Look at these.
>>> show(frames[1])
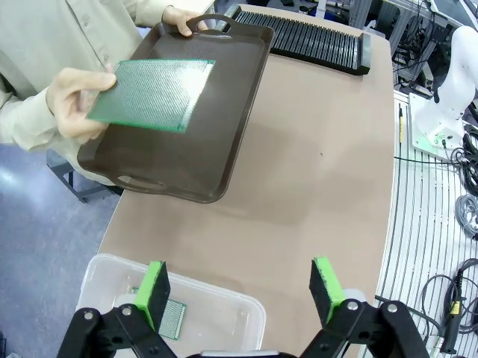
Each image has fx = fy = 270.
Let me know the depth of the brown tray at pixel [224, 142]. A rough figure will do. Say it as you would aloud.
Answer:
Forty-three centimetres.
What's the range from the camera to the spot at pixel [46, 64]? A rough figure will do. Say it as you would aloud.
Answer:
Thirty-six centimetres.
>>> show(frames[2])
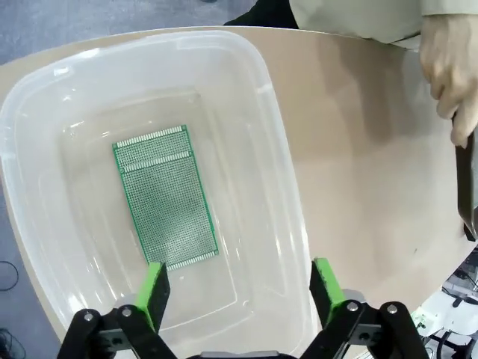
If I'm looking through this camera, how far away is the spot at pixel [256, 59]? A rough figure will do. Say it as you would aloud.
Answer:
Nineteen centimetres.
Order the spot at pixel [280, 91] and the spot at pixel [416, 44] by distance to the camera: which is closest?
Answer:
The spot at pixel [280, 91].
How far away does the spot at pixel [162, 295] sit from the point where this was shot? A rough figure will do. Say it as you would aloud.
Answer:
Thirteen centimetres.
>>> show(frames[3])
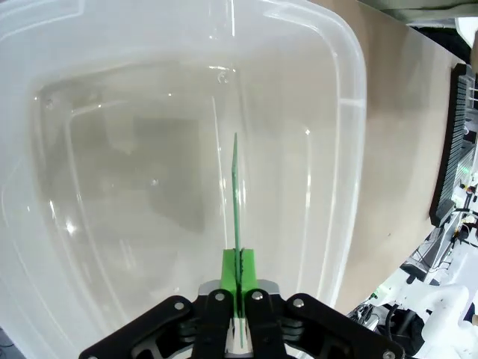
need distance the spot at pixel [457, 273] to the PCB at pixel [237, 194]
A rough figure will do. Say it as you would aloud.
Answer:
Two hundred thirty centimetres.
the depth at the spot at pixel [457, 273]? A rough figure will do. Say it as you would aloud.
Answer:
One hundred fifty-five centimetres.
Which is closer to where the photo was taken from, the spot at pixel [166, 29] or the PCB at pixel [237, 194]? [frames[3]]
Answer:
The spot at pixel [166, 29].
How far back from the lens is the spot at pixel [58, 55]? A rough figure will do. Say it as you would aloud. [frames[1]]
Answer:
Thirty-seven centimetres.
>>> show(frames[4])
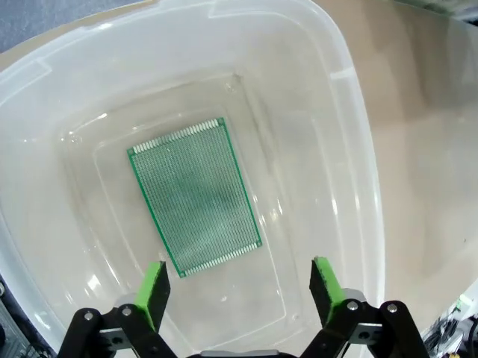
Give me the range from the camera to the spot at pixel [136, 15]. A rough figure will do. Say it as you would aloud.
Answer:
Ten centimetres.
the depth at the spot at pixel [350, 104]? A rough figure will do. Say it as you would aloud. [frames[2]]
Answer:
Thirty-six centimetres.
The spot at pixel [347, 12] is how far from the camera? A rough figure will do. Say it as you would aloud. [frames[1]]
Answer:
Two hundred seven centimetres.
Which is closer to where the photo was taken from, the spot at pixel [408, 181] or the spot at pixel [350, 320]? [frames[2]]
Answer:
The spot at pixel [350, 320].
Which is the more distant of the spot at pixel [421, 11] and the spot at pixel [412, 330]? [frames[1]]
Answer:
The spot at pixel [421, 11].
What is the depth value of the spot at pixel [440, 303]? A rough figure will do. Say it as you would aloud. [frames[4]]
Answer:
Forty centimetres.
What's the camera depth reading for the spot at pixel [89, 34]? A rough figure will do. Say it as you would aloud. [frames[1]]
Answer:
Forty centimetres.
